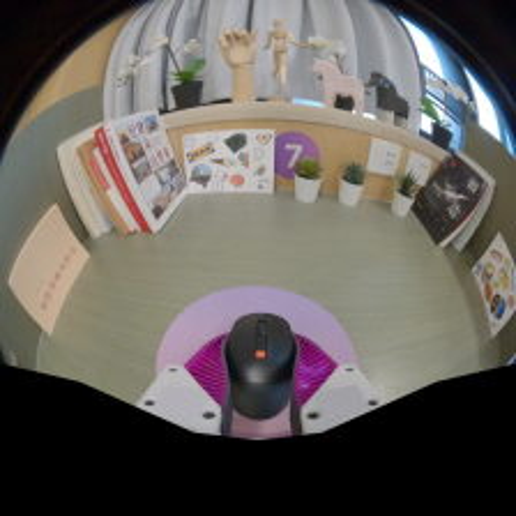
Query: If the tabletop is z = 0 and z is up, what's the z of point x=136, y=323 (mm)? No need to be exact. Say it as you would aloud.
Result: zero millimetres
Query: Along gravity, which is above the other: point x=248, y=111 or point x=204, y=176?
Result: point x=248, y=111
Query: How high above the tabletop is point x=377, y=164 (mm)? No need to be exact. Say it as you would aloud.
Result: one hundred two millimetres
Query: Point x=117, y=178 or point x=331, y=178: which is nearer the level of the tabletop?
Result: point x=331, y=178
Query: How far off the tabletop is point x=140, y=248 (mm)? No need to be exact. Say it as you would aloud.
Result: zero millimetres
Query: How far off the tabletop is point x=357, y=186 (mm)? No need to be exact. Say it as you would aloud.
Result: fifty-six millimetres
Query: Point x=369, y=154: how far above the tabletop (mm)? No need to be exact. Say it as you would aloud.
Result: one hundred twenty-two millimetres
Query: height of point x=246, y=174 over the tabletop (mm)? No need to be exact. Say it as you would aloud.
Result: forty-six millimetres
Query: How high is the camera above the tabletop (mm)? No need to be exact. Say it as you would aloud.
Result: two hundred twenty-seven millimetres
